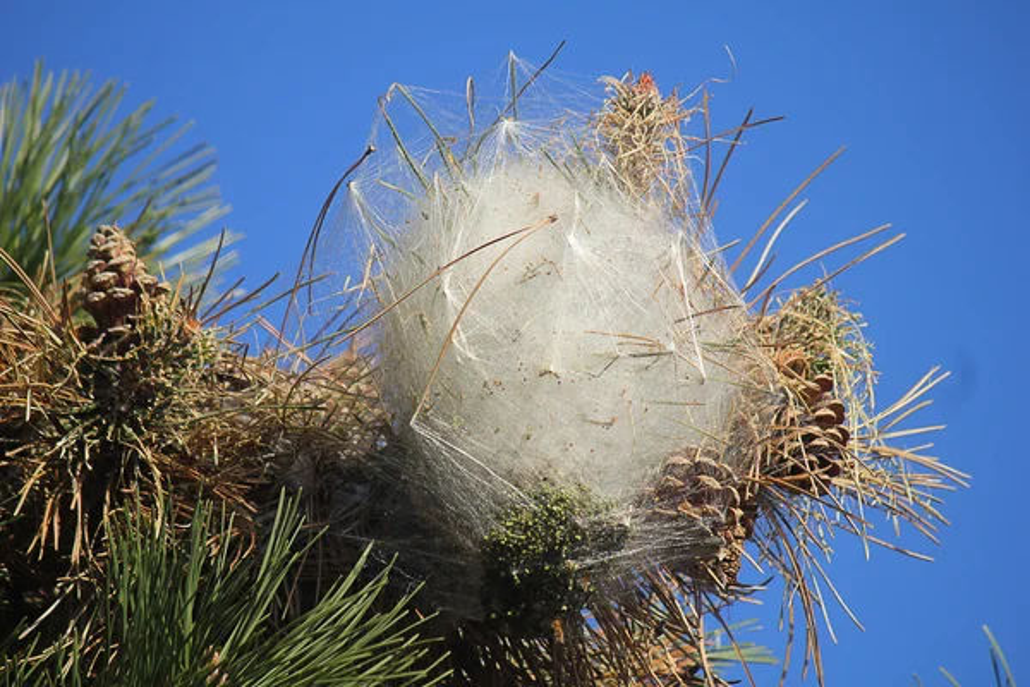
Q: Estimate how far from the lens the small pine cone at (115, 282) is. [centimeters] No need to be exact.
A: 111
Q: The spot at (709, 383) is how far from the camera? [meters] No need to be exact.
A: 1.15
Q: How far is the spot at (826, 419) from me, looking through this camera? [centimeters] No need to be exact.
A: 120
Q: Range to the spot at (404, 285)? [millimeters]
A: 1149
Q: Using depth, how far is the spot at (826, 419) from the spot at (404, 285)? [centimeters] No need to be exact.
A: 24
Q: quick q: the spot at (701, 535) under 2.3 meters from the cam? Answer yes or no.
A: Yes
